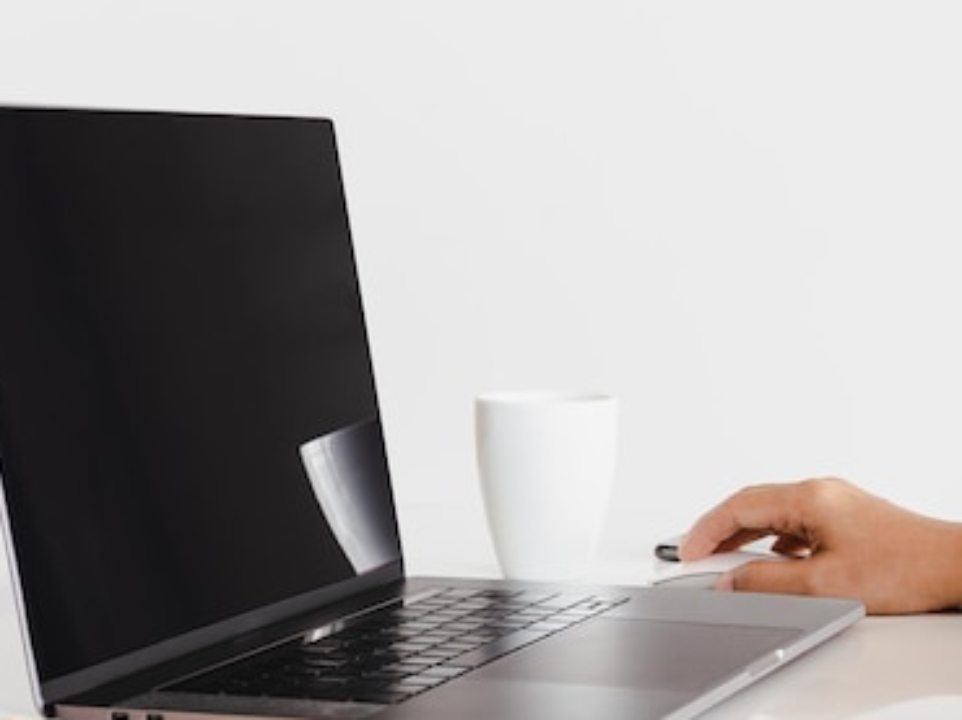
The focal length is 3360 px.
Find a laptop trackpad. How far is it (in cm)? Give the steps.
Location: (640, 656)
Opposite edges: (474, 674), (794, 638)
Size in pixels = √((794 − 474)² + (674 − 638)²) = 322 px
Real size ≈ 13.4 cm
Depth = focal length × real size / size in pixels = 3360 × 13.4 / 322 = 139.8 cm
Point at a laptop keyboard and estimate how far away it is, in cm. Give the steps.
Location: (404, 645)
Opposite edges: (170, 687), (622, 599)
Size in pixels = √((622 − 170)² + (687 − 599)²) = 460 px
Real size ≈ 19.5 cm
Depth = focal length × real size / size in pixels = 3360 × 19.5 / 460 = 142.4 cm
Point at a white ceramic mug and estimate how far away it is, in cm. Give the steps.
Location: (544, 479)
Opposite edges: (542, 391), (547, 578)
Size in pixels = √((547 − 542)² + (578 − 391)²) = 187 px
Real size ≈ 9.4 cm
Depth = focal length × real size / size in pixels = 3360 × 9.4 / 187 = 168.9 cm
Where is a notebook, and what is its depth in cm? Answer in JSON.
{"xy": [261, 463], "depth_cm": 151.6}
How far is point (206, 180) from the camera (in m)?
1.51
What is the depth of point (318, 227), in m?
1.62
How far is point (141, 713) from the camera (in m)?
1.28
